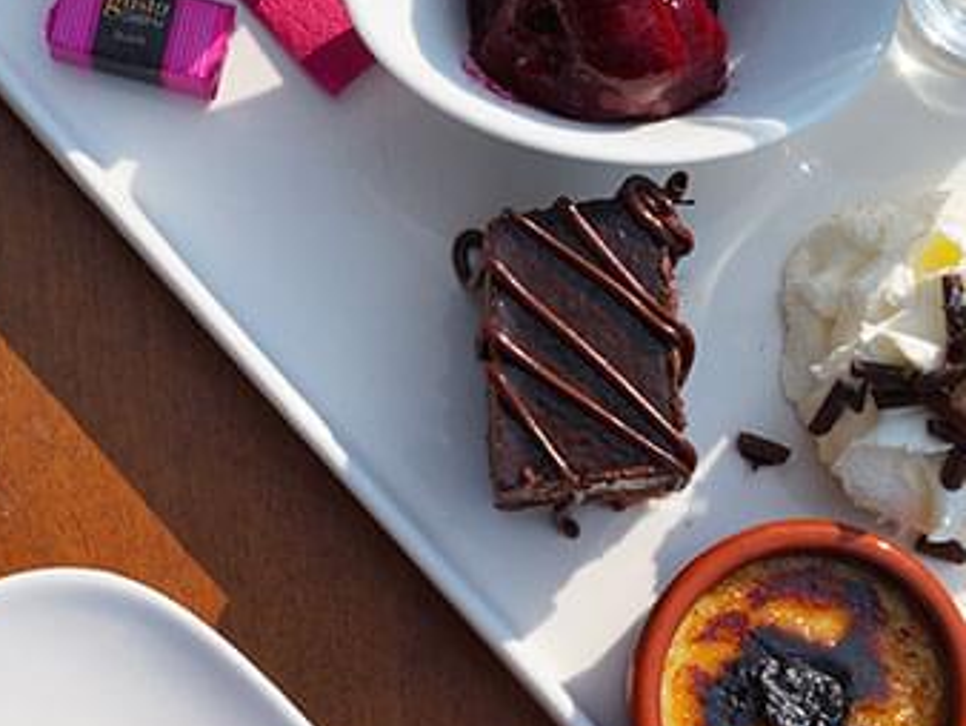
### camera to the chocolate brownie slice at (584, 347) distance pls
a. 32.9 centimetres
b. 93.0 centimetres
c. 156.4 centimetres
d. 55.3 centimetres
d

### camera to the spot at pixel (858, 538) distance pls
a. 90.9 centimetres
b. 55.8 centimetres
b

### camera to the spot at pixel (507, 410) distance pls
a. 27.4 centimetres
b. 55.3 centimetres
b

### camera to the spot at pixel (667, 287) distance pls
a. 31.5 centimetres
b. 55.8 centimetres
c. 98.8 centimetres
b

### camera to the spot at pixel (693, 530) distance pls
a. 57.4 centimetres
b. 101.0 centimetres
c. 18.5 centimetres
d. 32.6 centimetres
a

